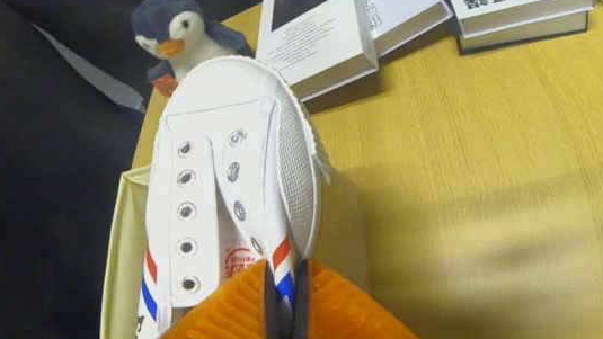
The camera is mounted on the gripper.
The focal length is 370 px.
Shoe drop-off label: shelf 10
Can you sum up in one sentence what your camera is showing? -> Orange gripper fingers are at a white shoe with red and blue stripes, which sits by a pale box on a wooden table with a plush penguin and some books behind it.
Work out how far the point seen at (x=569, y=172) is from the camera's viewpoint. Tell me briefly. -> 28.9 cm.
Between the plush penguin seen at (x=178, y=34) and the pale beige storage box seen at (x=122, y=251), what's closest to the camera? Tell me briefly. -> It's the pale beige storage box.
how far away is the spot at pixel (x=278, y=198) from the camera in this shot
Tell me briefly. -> Approximately 14.7 cm.
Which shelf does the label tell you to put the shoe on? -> Shelf 10
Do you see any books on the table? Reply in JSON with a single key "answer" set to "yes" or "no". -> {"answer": "yes"}
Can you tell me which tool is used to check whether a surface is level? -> A spirit level
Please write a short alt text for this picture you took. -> A robot gripper at a white sneaker on a wooden table, near a toy penguin and books.
